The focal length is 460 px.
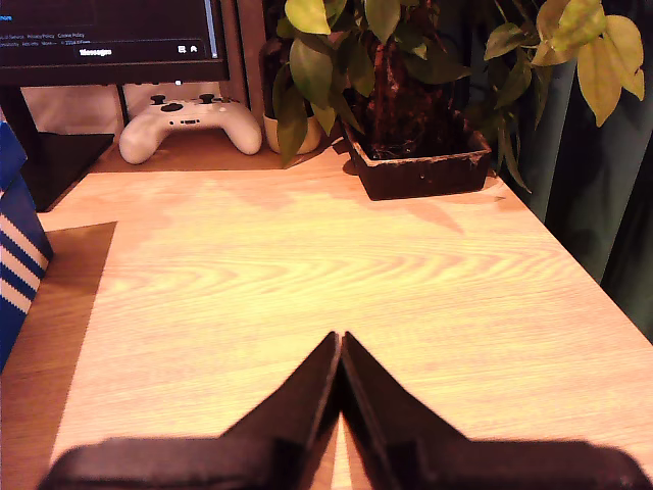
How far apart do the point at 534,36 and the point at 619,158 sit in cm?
24.4

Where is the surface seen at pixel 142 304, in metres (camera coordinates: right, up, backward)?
(-0.138, -0.043, -0.337)

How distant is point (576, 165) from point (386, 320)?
43.6 centimetres

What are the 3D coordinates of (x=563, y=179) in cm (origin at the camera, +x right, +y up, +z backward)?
(30.9, 8.8, -62.4)

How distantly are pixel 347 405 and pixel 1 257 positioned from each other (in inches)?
11.59

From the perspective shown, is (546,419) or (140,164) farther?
(140,164)

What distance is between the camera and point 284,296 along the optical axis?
342mm

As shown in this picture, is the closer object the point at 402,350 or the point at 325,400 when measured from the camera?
the point at 325,400

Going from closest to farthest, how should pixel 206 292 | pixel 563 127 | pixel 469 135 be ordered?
pixel 206 292, pixel 469 135, pixel 563 127

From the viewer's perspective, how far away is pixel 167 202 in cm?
46.1

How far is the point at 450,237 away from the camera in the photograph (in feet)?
1.315

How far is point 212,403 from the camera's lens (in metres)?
0.266

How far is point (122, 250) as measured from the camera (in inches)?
15.55

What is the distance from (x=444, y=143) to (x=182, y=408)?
384 mm

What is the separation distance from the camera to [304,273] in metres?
0.364

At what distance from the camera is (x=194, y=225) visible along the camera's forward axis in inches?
16.76

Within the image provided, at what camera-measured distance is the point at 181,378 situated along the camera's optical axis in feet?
0.925

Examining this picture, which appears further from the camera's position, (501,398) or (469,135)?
(469,135)

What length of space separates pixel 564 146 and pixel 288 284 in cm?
43.6

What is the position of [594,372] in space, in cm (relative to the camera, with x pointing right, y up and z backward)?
(15.7, -7.6, -28.0)

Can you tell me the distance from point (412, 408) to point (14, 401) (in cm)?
27.7

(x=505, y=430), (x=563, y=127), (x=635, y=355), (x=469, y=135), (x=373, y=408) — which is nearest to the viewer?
(x=373, y=408)

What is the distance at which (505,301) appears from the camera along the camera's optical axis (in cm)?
33.3
